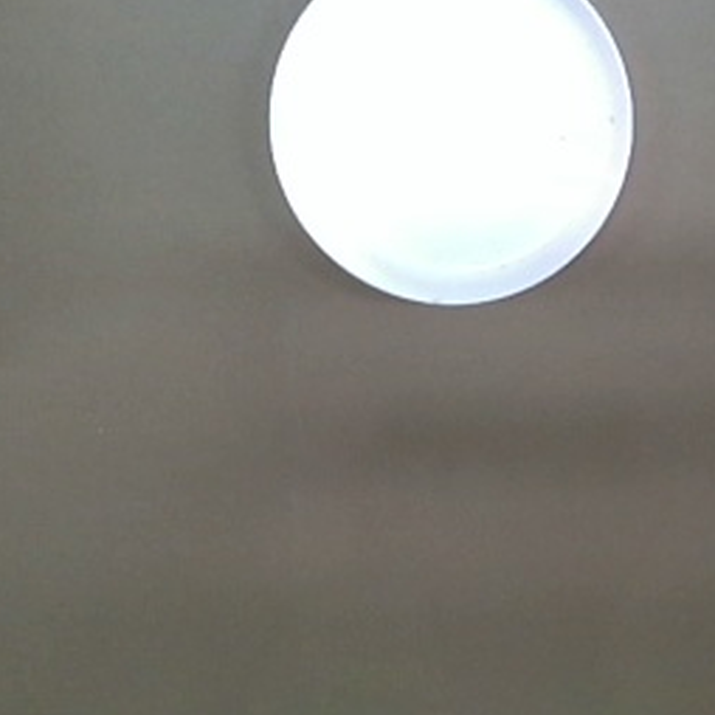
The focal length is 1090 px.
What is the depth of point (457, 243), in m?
0.591
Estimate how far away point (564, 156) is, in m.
0.576
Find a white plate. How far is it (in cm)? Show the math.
Location: (451, 85)
Endpoints: (271, 121), (631, 121)
Size in pixels = 631 - 271 = 360 px
Real size: about 18.6 cm
Distance from the camera = focal length * real size / size in pixels = 1090 * 18.6 / 360 = 56.3 cm
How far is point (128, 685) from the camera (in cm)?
68.1
